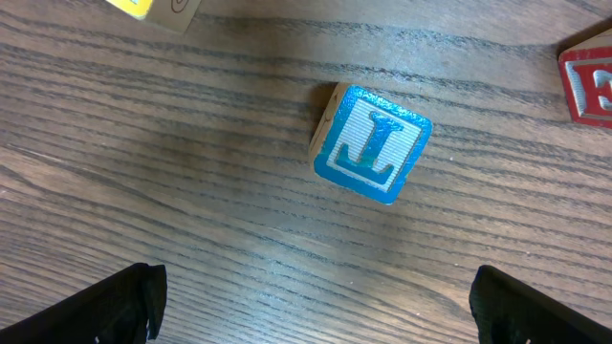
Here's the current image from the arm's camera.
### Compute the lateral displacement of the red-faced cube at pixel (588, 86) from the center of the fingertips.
right: 101 millimetres

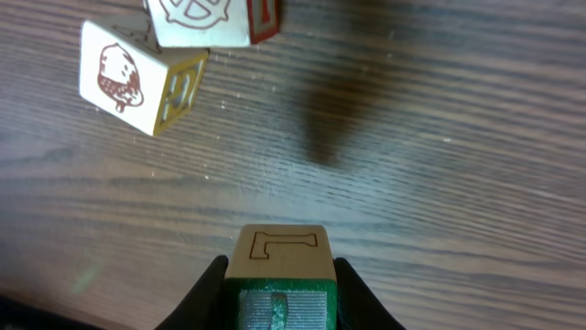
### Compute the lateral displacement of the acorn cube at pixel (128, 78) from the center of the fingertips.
left: 54 millimetres

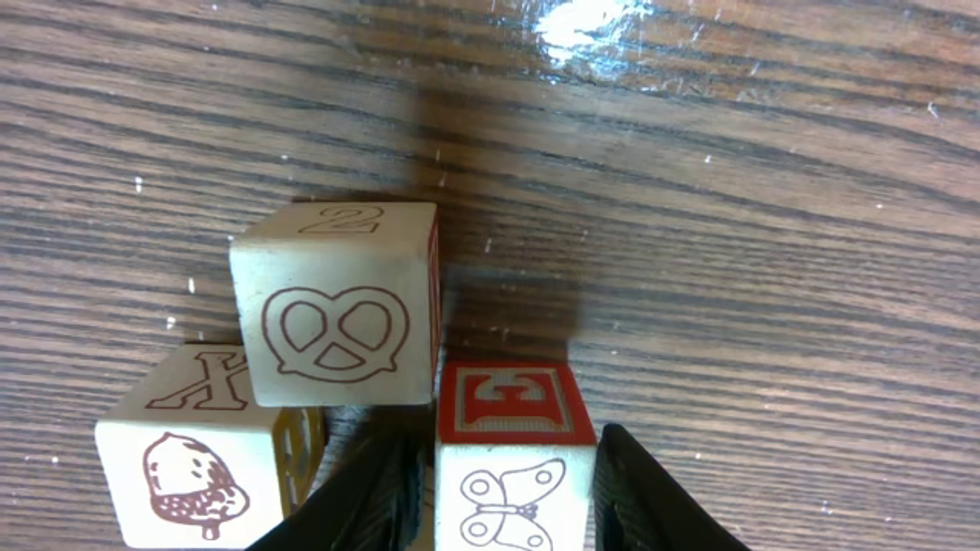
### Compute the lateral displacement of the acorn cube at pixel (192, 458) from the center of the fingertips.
left: 52 millimetres

